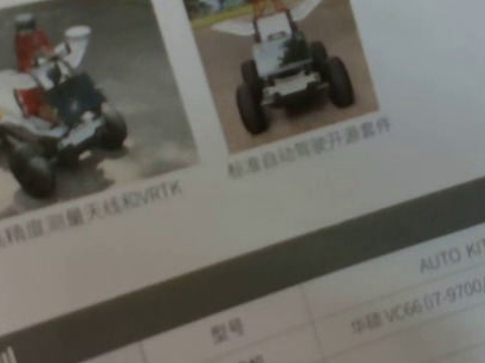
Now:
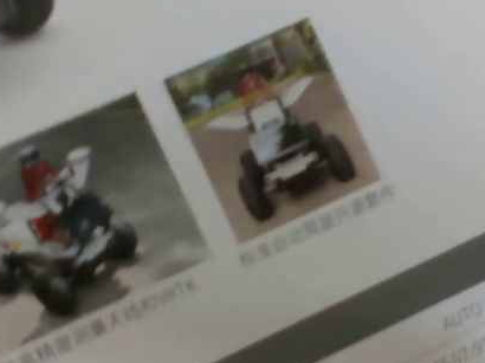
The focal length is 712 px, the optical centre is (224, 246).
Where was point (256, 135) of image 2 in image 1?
[260, 45]
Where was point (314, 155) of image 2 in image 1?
[315, 75]
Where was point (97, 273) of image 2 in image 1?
[81, 160]
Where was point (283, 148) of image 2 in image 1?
[286, 63]
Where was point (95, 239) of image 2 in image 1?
[83, 123]
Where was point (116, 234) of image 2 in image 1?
[106, 123]
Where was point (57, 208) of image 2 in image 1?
[48, 84]
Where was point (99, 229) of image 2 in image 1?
[89, 115]
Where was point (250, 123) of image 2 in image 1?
[256, 32]
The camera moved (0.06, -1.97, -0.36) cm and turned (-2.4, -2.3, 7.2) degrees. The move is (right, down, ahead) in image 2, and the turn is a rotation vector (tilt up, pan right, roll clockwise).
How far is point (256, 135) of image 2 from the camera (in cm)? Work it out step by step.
Match in image 1: (260, 45)
Lens distortion: small
Corrected for the turn = (260, 45) rotated by (2.4, 2.3, -7.2) degrees = (262, 7)
Disparity in y = 7 − 135 = -128 px
Pixels from centre = 7 − 246 = -239 px
Depth = (focal length × move down − pixels from centre × move ahead) ÷ disparity = (712 × (-1.97) − (-239) × (-0.36)) ÷ (-128) = (-1402.64 − 86.04) ÷ (-128) = -1488.68 ÷ (-128) = 11.6 cm
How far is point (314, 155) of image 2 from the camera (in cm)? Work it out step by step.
Match in image 1: (315, 75)
Lens distortion: small
Corrected for the turn = (315, 75) rotated by (2.4, 2.3, -7.2) degrees = (321, 30)
Disparity in y = 30 − 155 = -125 px
Pixels from centre = 30 − 246 = -216 px
Depth = (focal length × move down − pixels from centre × move ahead) ÷ disparity = (712 × (-1.97) − (-216) × (-0.36)) ÷ (-125) = (-1402.64 − 77.76) ÷ (-125) = -1480.4 ÷ (-125) = 11.8 cm
